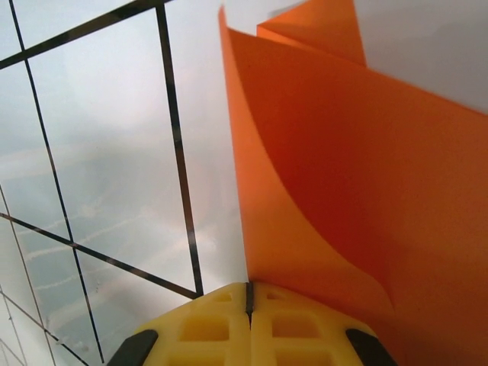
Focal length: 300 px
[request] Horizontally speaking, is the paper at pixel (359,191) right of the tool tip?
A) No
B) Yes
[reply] B
